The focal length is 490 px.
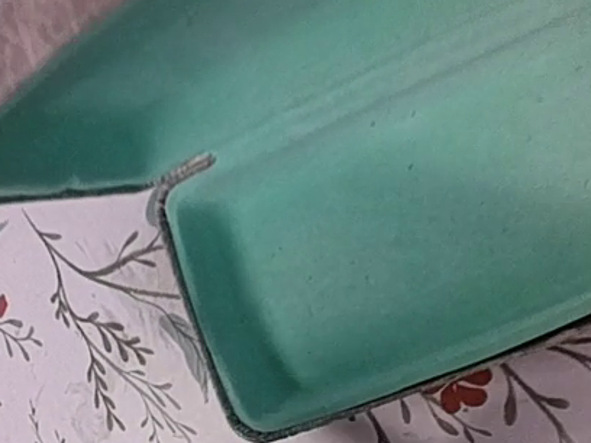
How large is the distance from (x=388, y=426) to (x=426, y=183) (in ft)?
0.191

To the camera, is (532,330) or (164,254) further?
(164,254)

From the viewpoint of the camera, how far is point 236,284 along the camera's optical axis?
12.1 cm

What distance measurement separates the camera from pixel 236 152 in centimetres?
11.4

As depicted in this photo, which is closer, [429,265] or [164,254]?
[429,265]

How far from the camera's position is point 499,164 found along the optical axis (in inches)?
4.05

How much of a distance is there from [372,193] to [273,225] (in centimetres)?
2.6

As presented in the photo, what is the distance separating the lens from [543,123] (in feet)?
0.327

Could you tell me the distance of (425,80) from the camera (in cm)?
10.6

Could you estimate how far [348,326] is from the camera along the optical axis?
11.3cm

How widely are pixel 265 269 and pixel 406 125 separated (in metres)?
0.049

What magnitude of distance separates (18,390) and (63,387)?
29 mm

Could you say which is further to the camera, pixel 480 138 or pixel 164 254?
pixel 164 254

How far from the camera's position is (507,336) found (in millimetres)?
100

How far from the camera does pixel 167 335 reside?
0.135 m

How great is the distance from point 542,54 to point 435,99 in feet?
0.092

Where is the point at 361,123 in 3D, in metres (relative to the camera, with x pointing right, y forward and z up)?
(0.015, 0.113, 0.023)

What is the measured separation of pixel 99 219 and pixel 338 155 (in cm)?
7.9

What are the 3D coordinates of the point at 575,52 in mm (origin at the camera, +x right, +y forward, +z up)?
(64, 97, 39)

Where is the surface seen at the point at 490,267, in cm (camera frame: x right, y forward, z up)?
(4.3, 10.2, -1.0)

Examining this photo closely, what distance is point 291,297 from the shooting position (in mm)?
119
